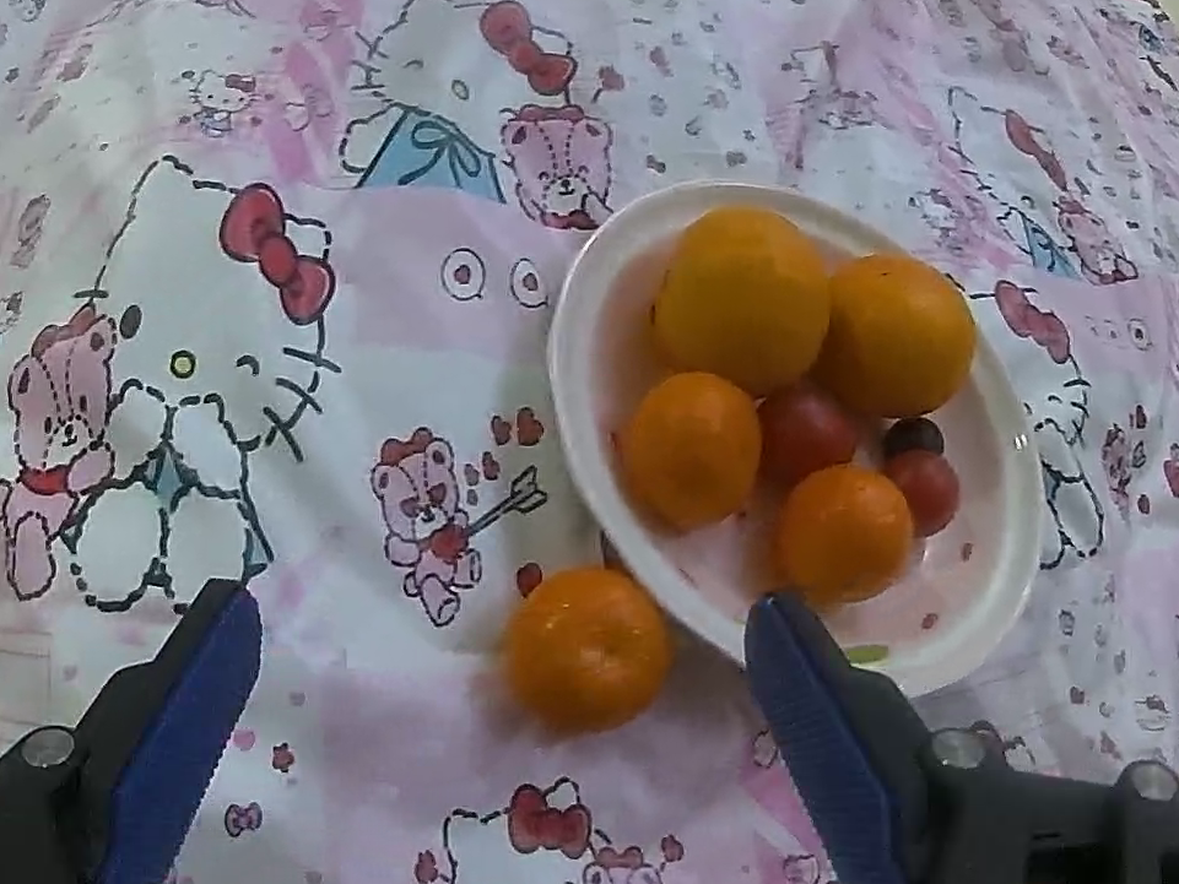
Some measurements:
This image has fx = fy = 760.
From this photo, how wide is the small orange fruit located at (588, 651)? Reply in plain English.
I'd put it at 0.04 m.
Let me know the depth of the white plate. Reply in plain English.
Somewhere near 0.21 m.
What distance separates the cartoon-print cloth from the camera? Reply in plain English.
It's about 0.26 m away.
